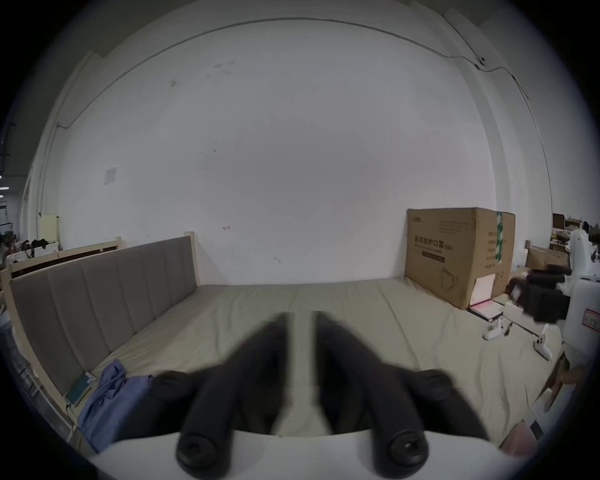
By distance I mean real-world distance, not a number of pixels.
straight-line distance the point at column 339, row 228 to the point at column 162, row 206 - 1305 millimetres
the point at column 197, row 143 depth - 1021 millimetres
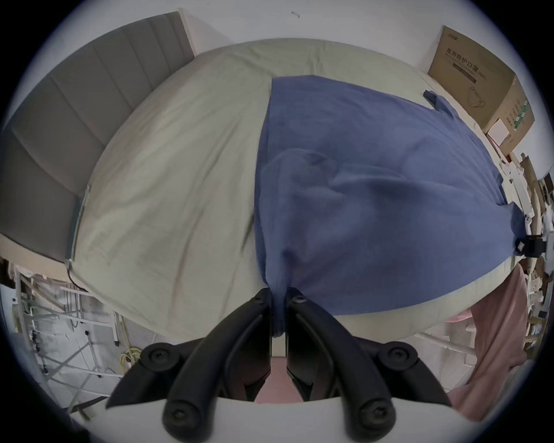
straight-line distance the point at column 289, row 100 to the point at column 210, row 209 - 200 millimetres
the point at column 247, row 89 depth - 238 millimetres
